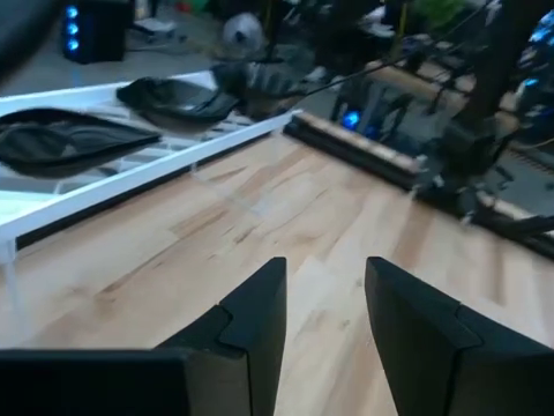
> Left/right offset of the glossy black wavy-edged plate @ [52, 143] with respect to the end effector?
left by 0.164 metres
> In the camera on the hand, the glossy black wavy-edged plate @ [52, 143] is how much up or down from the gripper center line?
up by 0.016 metres
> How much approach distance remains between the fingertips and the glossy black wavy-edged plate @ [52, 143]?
roughly 0.139 metres
